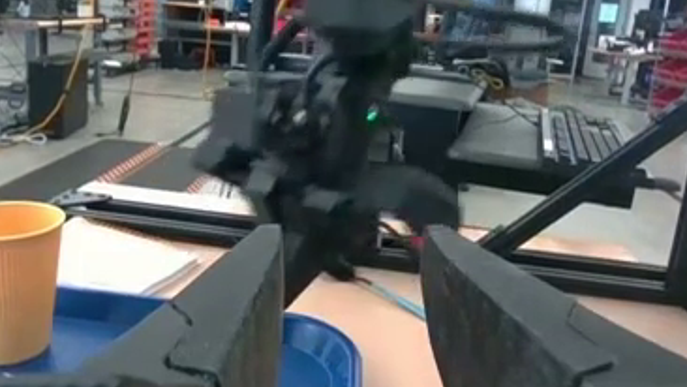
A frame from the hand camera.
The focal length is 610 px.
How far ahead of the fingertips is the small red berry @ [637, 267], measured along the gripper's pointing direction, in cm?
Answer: I can't tell, because I don't see any small red berry.
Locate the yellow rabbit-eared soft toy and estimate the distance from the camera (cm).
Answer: I don't see a yellow rabbit-eared soft toy.
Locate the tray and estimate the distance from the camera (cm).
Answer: [321, 365], 52.5 cm
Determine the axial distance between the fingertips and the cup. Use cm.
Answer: 30.2 cm
